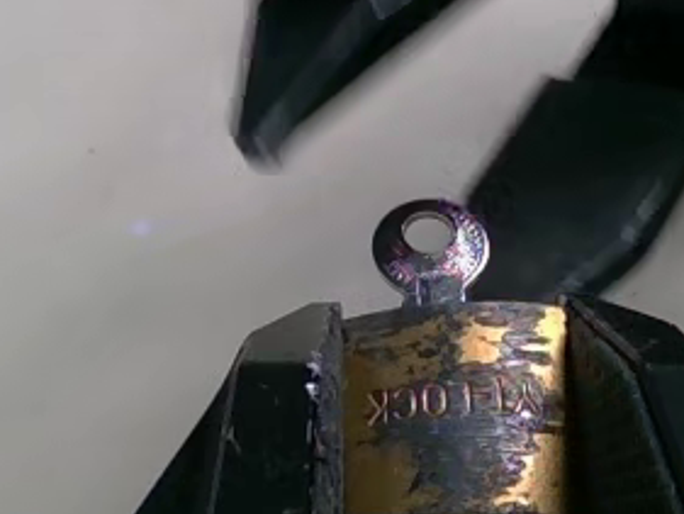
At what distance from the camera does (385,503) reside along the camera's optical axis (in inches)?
3.35

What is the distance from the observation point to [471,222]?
10.3 cm

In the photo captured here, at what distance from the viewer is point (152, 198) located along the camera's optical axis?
0.252m

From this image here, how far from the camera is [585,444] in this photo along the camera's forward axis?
87 millimetres

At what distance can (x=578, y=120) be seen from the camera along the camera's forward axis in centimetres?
13.6

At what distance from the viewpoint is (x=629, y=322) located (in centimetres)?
8.8

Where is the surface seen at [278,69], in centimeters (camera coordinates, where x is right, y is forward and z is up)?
(-0.6, 9.6, 1.9)

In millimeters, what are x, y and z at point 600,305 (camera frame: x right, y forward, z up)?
(25, 93, -5)

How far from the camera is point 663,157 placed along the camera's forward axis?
12.9 centimetres

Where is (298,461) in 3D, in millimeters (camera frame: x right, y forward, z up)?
(-3, 69, -15)

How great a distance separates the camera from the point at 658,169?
0.420 feet

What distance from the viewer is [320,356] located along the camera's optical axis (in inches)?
3.24
